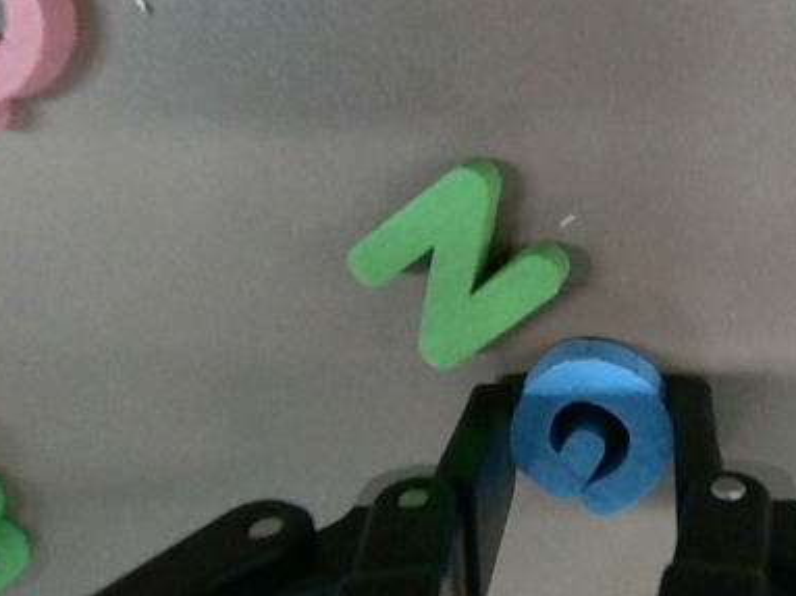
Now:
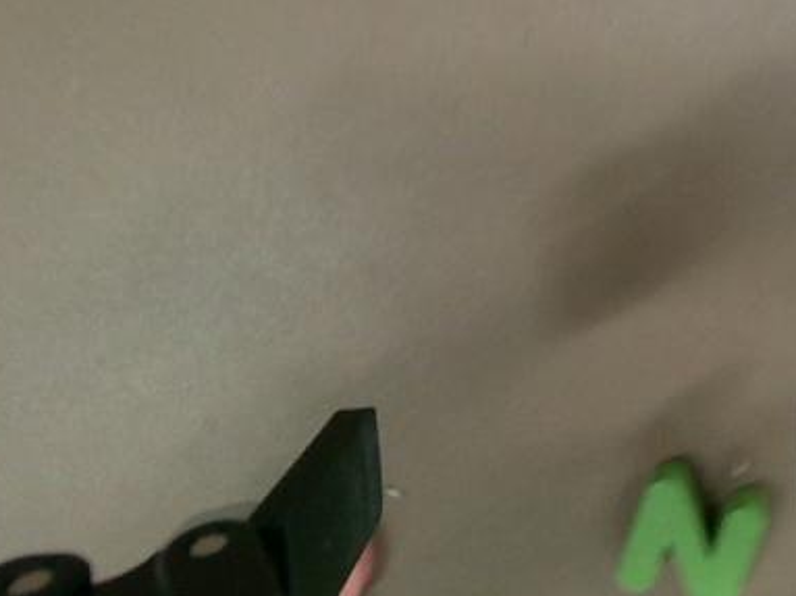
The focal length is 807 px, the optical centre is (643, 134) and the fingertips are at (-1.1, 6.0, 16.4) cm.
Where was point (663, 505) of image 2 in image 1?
[452, 201]
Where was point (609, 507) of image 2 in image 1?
[388, 173]
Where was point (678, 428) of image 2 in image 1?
[524, 128]
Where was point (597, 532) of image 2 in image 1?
[356, 193]
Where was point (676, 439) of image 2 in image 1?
[514, 139]
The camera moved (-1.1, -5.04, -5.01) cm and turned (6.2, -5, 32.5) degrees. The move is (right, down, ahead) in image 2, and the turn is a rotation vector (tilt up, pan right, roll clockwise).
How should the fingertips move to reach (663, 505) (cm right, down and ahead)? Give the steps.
In image 1: (452, 201)
Lens distortion: small
Without the rotation = (452, 201) rotated by (-6.2, 5, -32.5) degrees = (608, 358)
Disparity in y = 358 - 505 = -147 px
Pixels from centre = 358 - 134 = 224 px
Depth = (focal length × move down - pixels from centre × move ahead) / disparity = (807 × (-5.04) - 224 × (-5.01)) / (-147) = (-4067.28 - (-1122.24)) / (-147) = -2945.04 / (-147) = 20.0 cm
Right of the camera = (x - centre x) × depth / focal length = (663 - 643) × 20.0 / 807 = 0.5 cm
Down from the camera = (y - centre y) × depth / focal length = (505 - 134) × 20.0 / 807 = 9.2 cm
From the fingertips = (right, down, depth) - fingertips = (0.5, 9.2, 20.0) - (-1.1, 6.0, 16.4) = (1.6, 3.2, 3.6) cm
Between the fingers? no
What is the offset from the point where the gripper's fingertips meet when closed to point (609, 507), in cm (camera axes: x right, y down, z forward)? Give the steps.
In image 1: (388, 173)
Lens distortion: small
Without the rotation = (388, 173) rotated by (-6.2, 5, -32.5) degrees = (540, 367)
Disparity in y = 367 - 507 = -140 px
Pixels from centre = 367 - 134 = 233 px
Depth = (focal length × move down - pixels from centre × move ahead) / disparity = (807 × (-5.04) - 233 × (-5.01)) / (-140) = (-4067.28 - (-1167.33)) / (-140) = -2899.95 / (-140) = 20.7 cm
Right of the camera = (x - centre x) × depth / focal length = (609 - 643) × 20.7 / 807 = -0.9 cm
Down from the camera = (y - centre y) × depth / focal length = (507 - 134) × 20.7 / 807 = 9.6 cm
From the fingertips = (right, down, depth) - fingertips = (-0.9, 9.6, 20.7) - (-1.1, 6.0, 16.4) = (0.2, 3.6, 4.3) cm
Between the fingers? no
